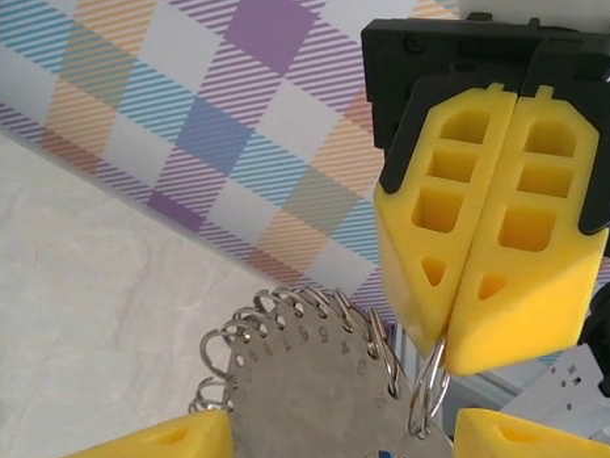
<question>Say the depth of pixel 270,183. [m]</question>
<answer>0.753 meters.</answer>
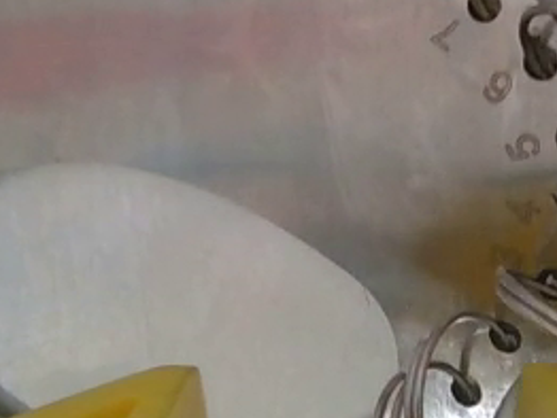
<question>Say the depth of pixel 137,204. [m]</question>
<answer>0.141 meters.</answer>
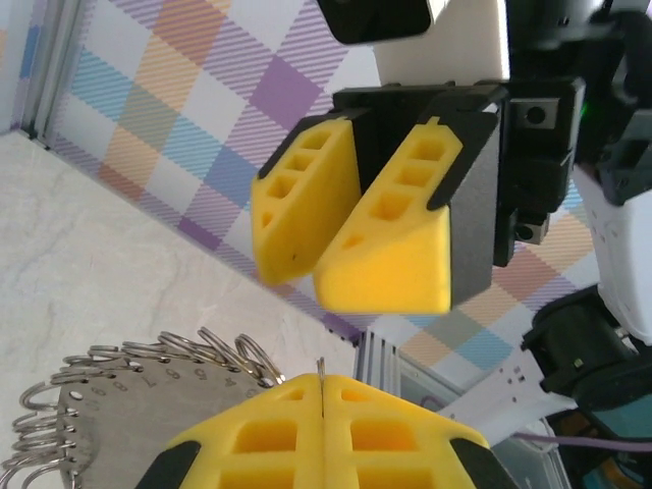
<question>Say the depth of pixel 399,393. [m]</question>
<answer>0.764 meters.</answer>
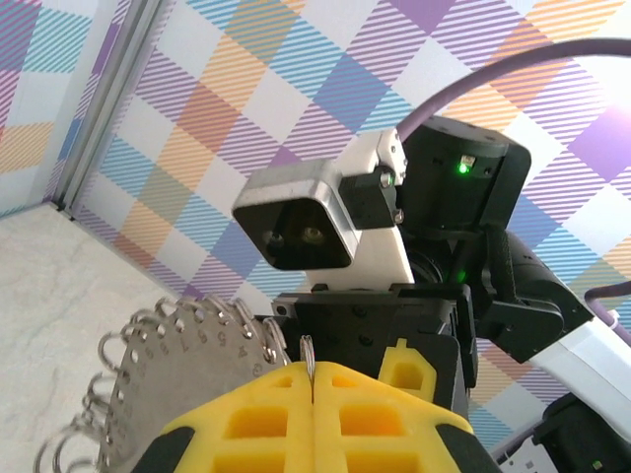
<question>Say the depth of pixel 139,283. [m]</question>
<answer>0.698 meters.</answer>
